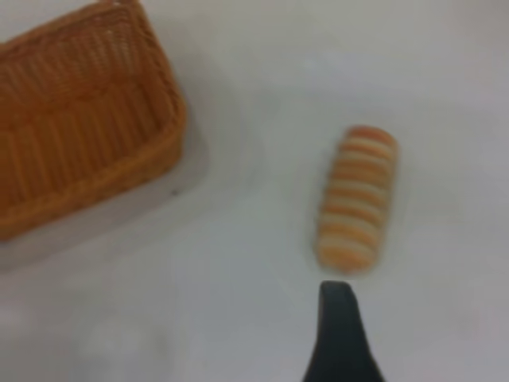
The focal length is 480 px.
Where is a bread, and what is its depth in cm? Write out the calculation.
Position in the image: (358, 199)
Opposite edges: (342, 272), (370, 127)
Size in the image = √((370 - 342)² + (272 - 127)²) = 148 px
Real size ≈ 14.0 cm
Distance from the camera = focal length · real size / size in the image = 480 · 14.0 / 148 = 45.4 cm
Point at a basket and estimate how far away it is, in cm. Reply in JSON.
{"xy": [80, 119], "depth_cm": 55.3}
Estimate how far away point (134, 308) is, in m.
0.47
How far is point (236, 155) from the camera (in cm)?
52.7
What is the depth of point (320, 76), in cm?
56.0
